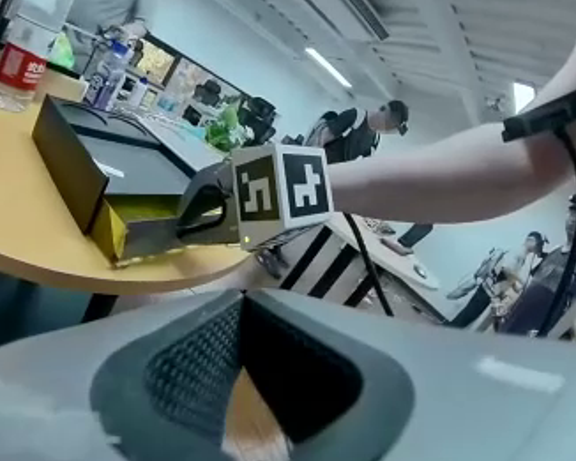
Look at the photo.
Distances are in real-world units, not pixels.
The straight-line distance between the spot at x=294, y=4 and the spot at x=207, y=0 is 1.40 meters.
The image puts the spot at x=207, y=0 at a depth of 2.96 meters.
In the comparison between the spot at x=7, y=55 and the spot at x=359, y=73, the closer to the camera is the spot at x=7, y=55.
Of the spot at x=276, y=200 and the spot at x=189, y=166, the more distant from the viewpoint is the spot at x=189, y=166.
The spot at x=308, y=23 has a depth from the camera of 3.39 meters.
The spot at x=7, y=55 and the spot at x=359, y=73 are 4.82 meters apart.
The scene depth at the spot at x=294, y=4 is 3.04 meters.
